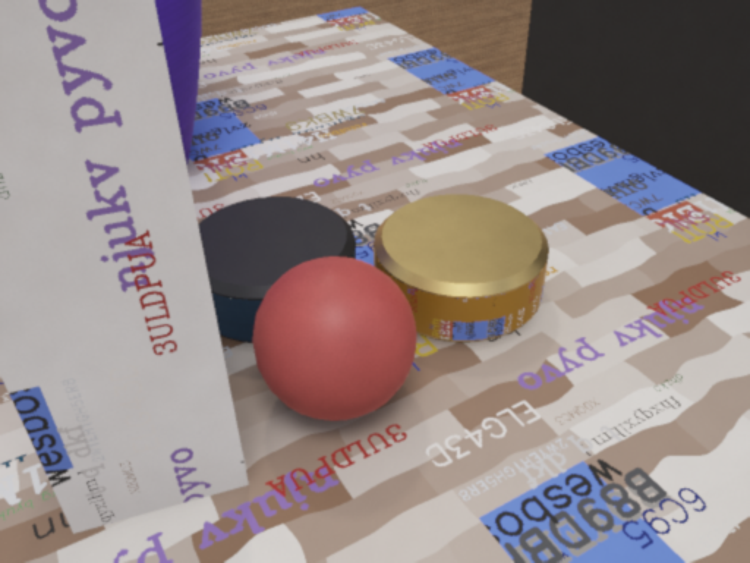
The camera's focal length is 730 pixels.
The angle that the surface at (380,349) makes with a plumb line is 26°.
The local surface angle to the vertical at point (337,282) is 81°.
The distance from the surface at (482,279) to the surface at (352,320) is 82 millimetres.
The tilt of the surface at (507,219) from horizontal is 0°.
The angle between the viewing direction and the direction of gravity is 52°.
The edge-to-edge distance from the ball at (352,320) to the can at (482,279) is 16 millimetres.
